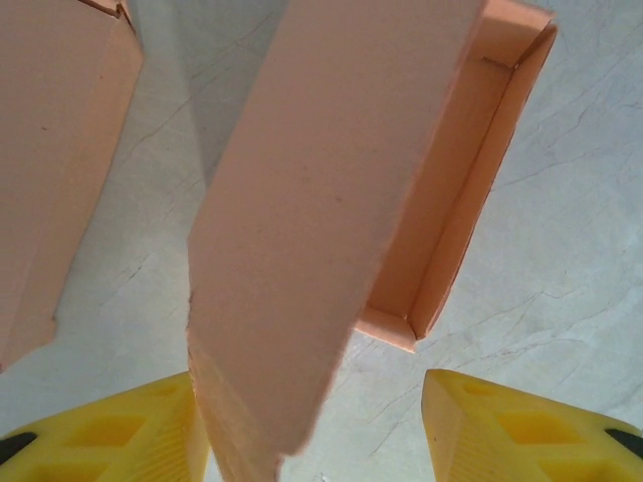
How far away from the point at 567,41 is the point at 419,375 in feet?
0.787

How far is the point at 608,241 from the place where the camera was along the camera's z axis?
285 millimetres

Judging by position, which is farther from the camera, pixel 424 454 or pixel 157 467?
pixel 424 454

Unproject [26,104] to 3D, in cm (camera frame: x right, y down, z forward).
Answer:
(-10.6, -5.0, 14.3)

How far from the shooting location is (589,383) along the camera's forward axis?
294mm

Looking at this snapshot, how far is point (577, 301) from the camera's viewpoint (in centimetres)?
28.2

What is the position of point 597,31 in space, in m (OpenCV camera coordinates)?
(0.190, -0.143, 0.264)

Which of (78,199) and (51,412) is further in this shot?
(51,412)

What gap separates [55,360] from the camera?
19.1 cm

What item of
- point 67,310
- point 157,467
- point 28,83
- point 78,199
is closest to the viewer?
point 157,467

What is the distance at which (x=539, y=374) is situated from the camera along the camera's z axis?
0.279 metres

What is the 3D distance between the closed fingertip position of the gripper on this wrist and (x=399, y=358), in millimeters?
165

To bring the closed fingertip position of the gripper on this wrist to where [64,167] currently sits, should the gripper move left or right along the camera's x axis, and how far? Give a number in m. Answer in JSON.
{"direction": "left", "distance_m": 0.096}

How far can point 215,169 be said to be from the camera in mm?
203

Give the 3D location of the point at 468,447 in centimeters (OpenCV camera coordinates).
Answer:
(2.6, 3.5, 6.8)

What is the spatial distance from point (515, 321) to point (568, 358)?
2.32 inches

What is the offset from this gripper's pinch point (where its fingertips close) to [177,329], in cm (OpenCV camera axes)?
(-7.3, 1.1, 11.3)

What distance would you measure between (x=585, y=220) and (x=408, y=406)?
181 mm

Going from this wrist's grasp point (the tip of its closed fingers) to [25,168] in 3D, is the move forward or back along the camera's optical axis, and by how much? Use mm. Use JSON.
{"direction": "forward", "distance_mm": 52}

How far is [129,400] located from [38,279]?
113 millimetres

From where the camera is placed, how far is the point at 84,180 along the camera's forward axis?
16.7 cm

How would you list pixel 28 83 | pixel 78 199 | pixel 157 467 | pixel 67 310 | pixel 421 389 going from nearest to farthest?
pixel 157 467 < pixel 28 83 < pixel 78 199 < pixel 67 310 < pixel 421 389

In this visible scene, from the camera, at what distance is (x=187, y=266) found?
0.671 feet

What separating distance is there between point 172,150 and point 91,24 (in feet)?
0.207

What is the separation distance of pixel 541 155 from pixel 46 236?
283 millimetres

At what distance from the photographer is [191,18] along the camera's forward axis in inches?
7.62

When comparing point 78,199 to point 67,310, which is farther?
point 67,310
